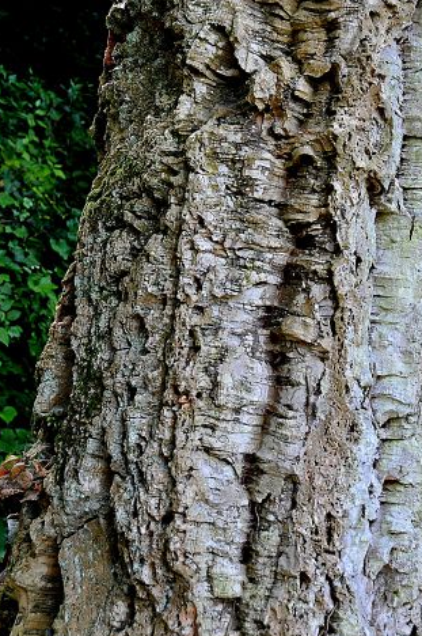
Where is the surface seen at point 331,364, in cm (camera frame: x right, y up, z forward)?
(22, -9, 154)

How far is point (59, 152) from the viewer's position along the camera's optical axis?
435cm

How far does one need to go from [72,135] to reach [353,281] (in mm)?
3146

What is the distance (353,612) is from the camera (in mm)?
1537

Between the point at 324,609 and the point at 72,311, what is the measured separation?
0.78 m

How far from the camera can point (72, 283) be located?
5.86 feet

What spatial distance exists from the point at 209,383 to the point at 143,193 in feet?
1.31

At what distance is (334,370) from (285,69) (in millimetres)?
570

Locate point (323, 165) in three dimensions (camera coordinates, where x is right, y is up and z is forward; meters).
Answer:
(0.21, 0.29, 1.54)

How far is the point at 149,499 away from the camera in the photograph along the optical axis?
1519mm

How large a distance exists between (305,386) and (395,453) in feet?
0.86

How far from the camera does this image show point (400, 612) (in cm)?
163

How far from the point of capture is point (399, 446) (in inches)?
64.8

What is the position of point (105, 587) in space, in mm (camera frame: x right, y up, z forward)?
(-193, -492, 1569)

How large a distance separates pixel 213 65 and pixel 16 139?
2.72 meters

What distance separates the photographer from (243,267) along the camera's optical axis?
1537mm

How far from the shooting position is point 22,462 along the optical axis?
1788 mm

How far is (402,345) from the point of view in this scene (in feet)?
5.37
